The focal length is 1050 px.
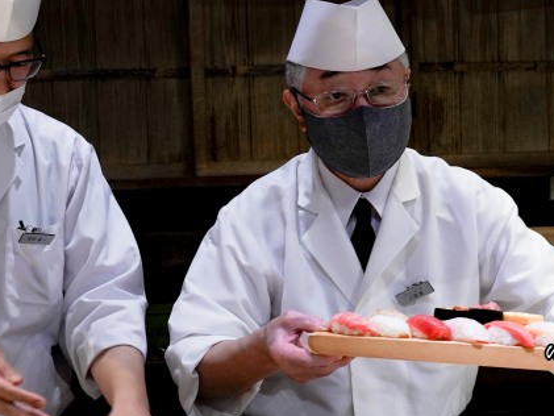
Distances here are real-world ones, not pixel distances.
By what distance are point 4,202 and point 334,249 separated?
0.89 meters

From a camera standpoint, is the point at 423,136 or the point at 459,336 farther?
the point at 423,136

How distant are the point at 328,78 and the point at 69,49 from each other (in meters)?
2.31

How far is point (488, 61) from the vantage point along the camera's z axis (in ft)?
17.8

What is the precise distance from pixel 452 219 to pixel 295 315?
0.75 meters

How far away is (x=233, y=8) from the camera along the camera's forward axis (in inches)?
199

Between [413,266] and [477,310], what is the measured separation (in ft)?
1.68

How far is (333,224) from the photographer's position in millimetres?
2903

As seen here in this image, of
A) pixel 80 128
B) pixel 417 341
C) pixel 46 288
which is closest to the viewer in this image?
pixel 417 341

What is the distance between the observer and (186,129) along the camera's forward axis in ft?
16.5

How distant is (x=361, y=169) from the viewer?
112 inches

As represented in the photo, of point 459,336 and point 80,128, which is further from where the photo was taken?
point 80,128

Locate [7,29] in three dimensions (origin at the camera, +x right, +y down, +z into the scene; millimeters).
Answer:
(-620, -412, 2383)

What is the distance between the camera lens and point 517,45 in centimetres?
548

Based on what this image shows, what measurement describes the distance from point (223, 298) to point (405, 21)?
2847 millimetres

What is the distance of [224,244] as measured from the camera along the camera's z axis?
9.44 ft

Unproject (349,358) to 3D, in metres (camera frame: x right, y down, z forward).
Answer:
(0.16, 0.34, 2.40)

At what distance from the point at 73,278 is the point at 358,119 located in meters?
0.86

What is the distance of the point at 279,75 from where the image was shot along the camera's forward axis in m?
5.13

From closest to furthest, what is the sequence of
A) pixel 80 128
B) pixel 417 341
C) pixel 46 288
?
pixel 417 341 < pixel 46 288 < pixel 80 128

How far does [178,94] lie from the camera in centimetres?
503

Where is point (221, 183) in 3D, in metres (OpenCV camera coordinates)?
(-0.27, -0.12, 5.10)

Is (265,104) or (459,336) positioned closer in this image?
(459,336)
